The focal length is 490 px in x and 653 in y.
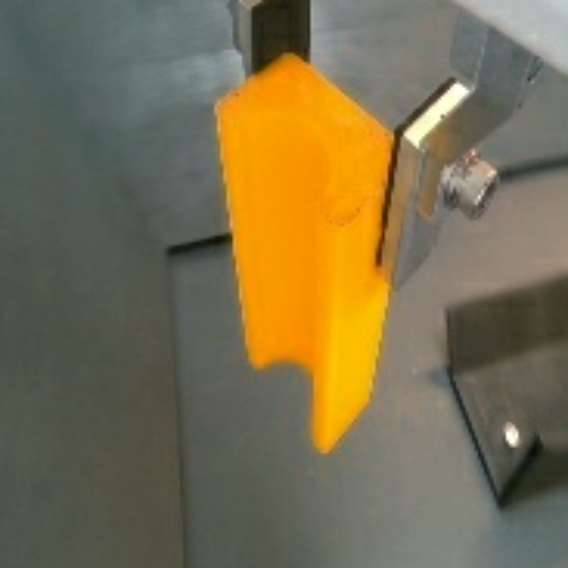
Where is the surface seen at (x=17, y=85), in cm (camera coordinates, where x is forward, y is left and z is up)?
(37.0, 20.0, 11.2)

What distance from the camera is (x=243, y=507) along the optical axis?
326mm

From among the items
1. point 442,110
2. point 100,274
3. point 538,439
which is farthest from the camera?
point 100,274

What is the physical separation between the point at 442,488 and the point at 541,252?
0.201 m

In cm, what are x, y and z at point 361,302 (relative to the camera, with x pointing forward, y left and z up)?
(14.2, -2.3, -0.4)

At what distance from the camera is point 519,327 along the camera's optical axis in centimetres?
36.3

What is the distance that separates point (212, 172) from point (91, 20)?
13.4 centimetres

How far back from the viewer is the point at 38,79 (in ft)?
1.287

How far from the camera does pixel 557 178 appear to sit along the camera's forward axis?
18.53 inches

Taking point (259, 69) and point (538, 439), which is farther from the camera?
point (538, 439)

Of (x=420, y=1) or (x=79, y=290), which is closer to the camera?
(x=79, y=290)

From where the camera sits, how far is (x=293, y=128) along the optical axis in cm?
13.4

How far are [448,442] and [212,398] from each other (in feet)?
0.570

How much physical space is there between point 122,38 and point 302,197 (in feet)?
1.070

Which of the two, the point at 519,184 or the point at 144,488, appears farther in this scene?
the point at 519,184

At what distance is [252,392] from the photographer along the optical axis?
367mm

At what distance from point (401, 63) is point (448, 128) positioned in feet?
1.205

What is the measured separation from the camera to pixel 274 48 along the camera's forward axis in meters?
0.141

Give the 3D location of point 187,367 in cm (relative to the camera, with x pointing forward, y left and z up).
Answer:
(37.9, 7.4, -4.9)

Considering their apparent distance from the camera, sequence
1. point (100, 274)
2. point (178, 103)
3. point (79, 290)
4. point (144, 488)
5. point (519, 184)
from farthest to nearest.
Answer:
point (519, 184) → point (178, 103) → point (100, 274) → point (79, 290) → point (144, 488)

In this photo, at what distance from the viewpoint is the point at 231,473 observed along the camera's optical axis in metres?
0.338

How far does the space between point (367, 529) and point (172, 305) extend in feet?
0.670

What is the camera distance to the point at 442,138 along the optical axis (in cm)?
10.6
